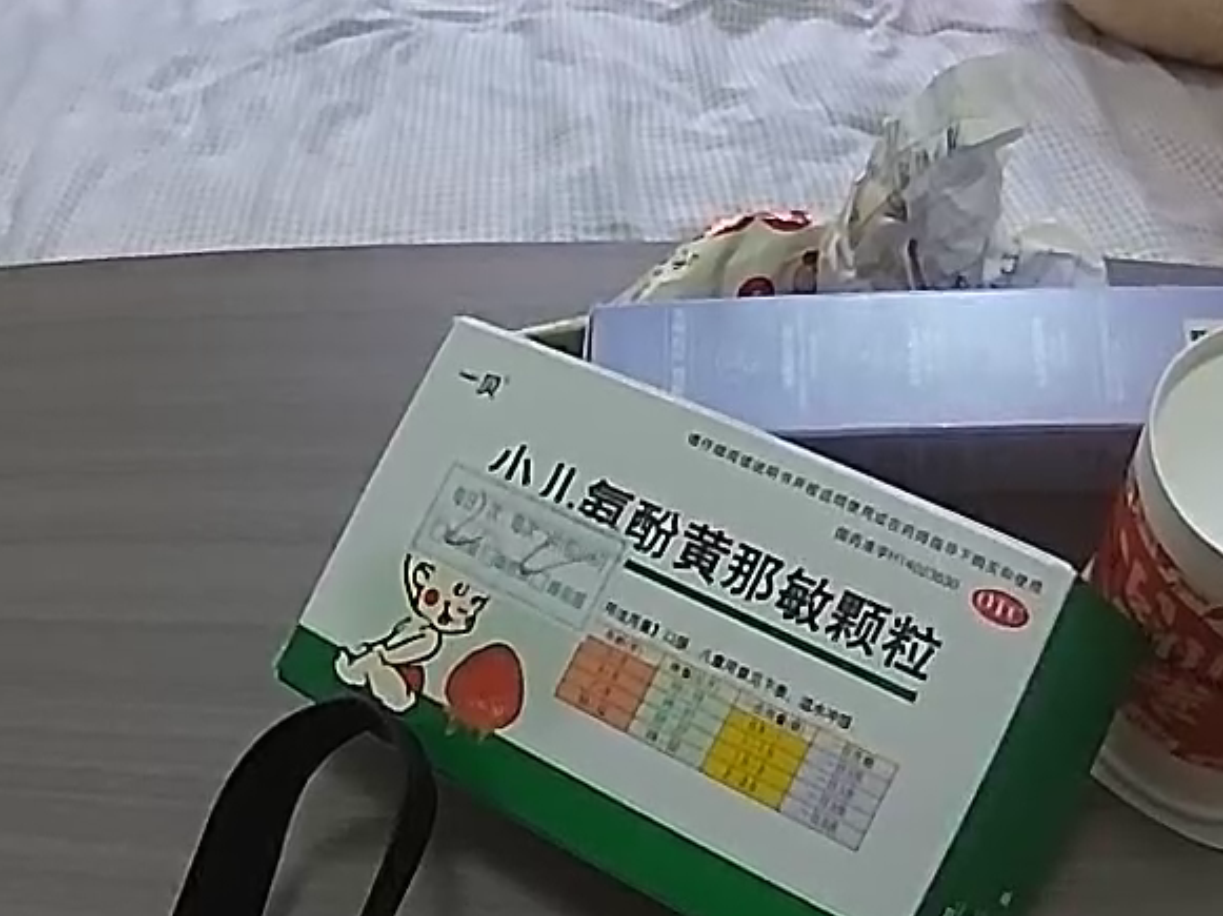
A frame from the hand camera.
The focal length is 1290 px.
[request] If the bluish box @ column 887, row 375 were pushed directly toward the centre of the photo, which way would it move in the image, right or left?
[reply] left
[request] Were the photo reflected across its horizontal midline, where would the bluish box @ column 887, row 375 end up, right or left?
[reply] right
